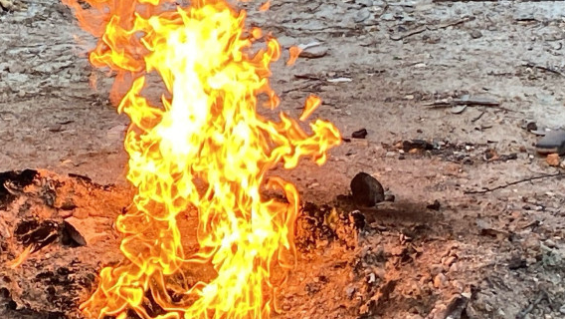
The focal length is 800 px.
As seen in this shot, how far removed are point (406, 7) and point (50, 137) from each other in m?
3.71

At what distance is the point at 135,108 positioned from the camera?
176 inches

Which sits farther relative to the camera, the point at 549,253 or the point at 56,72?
the point at 56,72

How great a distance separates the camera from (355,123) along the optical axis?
557 centimetres

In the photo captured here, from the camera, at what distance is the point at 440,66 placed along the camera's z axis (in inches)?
253

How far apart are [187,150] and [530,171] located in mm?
2048

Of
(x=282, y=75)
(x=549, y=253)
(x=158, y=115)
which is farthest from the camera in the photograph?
(x=282, y=75)

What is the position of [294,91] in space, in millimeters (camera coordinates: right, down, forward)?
(94, -522, 6153)

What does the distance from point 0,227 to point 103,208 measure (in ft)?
2.00

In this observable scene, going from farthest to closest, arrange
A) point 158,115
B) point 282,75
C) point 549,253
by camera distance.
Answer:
point 282,75 > point 158,115 > point 549,253

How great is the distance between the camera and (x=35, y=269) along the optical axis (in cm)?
421

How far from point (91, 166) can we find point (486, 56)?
3356 millimetres

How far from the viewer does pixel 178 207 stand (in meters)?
4.23

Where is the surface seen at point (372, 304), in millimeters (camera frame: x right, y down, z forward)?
(417, 671, 3712)

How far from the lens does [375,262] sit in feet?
13.0

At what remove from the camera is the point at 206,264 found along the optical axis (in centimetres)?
433

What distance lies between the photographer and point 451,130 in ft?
17.6

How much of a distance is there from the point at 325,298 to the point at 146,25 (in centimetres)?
170

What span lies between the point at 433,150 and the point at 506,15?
106 inches

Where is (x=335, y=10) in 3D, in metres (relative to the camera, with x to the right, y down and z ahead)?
(0.50, -1.40, 7.61)

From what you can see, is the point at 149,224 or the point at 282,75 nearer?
the point at 149,224

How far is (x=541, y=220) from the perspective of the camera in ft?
13.7

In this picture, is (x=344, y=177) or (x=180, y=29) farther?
(x=344, y=177)
